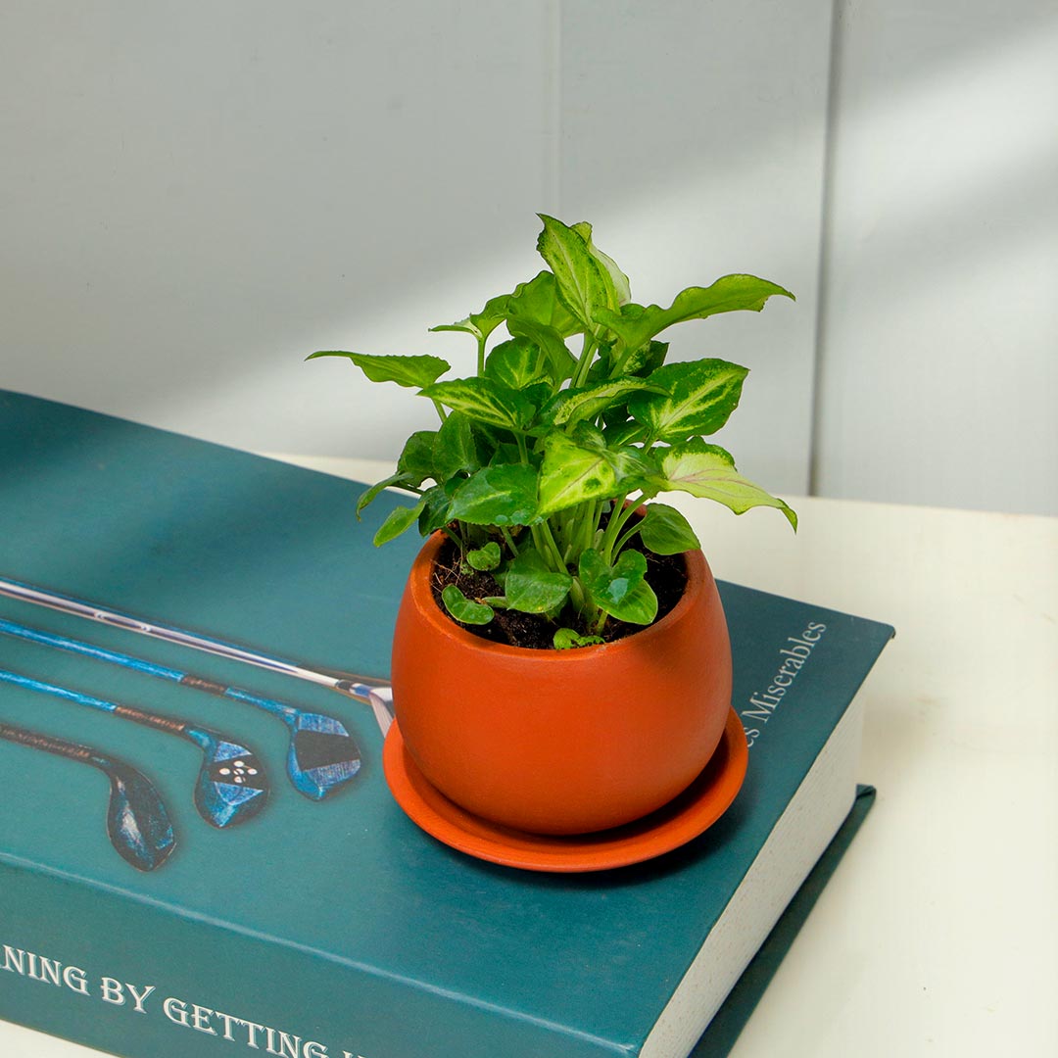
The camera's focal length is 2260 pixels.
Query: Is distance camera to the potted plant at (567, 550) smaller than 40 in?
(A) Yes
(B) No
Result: (A)
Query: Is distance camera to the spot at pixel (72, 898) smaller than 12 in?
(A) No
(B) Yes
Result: (A)
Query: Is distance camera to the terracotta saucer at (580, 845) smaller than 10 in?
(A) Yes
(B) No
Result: (B)
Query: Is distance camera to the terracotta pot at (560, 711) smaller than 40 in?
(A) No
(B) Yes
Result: (B)
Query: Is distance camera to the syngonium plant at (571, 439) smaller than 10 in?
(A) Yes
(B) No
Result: (B)
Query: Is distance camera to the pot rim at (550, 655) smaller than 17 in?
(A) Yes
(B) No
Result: (B)
